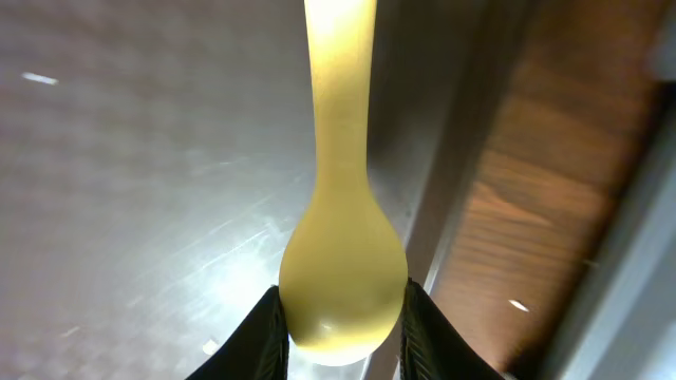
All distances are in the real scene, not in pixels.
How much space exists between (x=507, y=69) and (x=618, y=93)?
0.048m

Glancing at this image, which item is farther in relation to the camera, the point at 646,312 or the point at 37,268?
the point at 37,268

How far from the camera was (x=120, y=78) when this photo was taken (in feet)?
0.474

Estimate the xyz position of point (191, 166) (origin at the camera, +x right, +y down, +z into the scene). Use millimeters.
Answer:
(-64, -10, 153)

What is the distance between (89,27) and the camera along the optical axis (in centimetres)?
14.0

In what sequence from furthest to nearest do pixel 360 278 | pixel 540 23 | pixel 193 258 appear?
pixel 193 258, pixel 540 23, pixel 360 278

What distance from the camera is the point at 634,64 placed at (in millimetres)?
137

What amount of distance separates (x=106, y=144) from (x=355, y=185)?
126 millimetres

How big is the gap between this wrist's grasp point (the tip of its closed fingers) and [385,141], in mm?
79

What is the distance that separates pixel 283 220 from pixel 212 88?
0.065 m

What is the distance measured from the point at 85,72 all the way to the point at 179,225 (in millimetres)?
76

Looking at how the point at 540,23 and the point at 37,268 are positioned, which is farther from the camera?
the point at 37,268

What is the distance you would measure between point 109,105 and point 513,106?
0.173 metres

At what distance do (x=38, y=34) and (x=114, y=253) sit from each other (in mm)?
100

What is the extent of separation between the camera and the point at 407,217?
0.156 metres

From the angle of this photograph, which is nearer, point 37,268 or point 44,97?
point 44,97

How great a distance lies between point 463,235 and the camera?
15.9 cm

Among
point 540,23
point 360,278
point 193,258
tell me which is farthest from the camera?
point 193,258

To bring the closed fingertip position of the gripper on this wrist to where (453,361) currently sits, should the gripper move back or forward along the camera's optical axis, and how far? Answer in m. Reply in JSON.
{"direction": "back", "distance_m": 0.038}

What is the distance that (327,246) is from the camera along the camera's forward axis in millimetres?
86

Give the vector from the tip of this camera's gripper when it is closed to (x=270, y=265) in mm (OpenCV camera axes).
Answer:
(-31, 2, 70)

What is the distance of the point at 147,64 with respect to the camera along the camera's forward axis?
143mm

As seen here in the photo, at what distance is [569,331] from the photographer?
0.530 ft

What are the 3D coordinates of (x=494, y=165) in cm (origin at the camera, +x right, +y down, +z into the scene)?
(7.0, -1.0, 15.0)

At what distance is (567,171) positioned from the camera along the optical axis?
150mm

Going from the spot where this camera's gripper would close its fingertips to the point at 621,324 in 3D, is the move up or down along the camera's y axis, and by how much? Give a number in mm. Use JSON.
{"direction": "down", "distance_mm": 23}

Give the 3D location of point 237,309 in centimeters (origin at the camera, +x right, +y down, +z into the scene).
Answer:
(-4.9, 6.1, 17.2)
